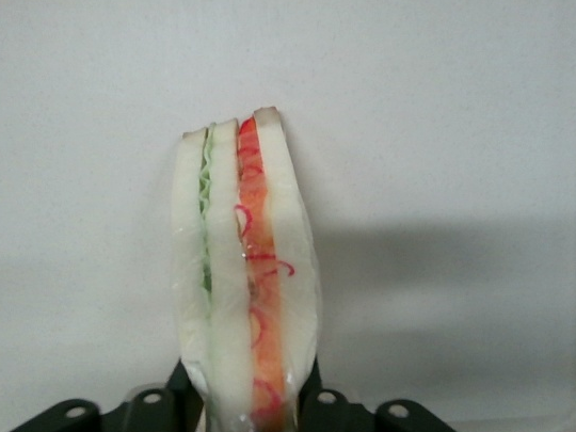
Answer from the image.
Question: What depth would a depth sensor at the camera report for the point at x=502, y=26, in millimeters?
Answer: Around 189 millimetres.

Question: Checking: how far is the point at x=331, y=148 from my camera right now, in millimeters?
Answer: It's roughly 197 millimetres from the lens.

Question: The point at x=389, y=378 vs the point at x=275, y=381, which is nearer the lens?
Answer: It looks like the point at x=275, y=381 is nearer.

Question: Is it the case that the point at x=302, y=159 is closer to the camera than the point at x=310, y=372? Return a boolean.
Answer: False

